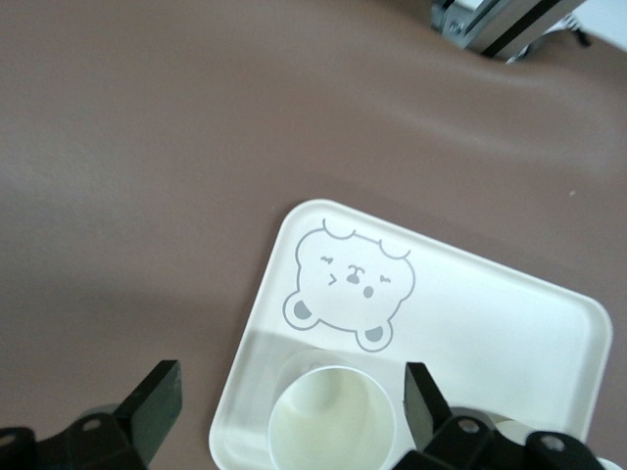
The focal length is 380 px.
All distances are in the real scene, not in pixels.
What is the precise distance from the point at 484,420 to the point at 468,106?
0.891 feet

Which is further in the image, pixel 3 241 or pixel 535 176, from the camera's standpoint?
pixel 535 176

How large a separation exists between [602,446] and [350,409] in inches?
9.76

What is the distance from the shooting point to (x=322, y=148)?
12.18 inches

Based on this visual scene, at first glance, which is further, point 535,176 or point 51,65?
point 535,176

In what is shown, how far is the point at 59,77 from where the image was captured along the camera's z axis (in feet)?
0.918

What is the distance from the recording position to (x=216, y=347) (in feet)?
0.951

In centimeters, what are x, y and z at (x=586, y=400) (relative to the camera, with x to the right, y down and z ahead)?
(24.0, 14.4, 33.6)

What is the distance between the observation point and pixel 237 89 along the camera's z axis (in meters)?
0.300

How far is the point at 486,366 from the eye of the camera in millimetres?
323

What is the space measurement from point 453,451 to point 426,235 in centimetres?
23.9

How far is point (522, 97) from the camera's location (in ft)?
1.115

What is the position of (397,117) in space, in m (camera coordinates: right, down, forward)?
(0.068, -0.103, 0.320)

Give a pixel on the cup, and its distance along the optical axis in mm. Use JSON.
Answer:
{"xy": [331, 424], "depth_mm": 278}

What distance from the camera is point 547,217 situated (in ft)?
1.113

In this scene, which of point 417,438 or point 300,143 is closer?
point 417,438

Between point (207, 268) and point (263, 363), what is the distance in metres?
0.084

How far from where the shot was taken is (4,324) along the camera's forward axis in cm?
26.8
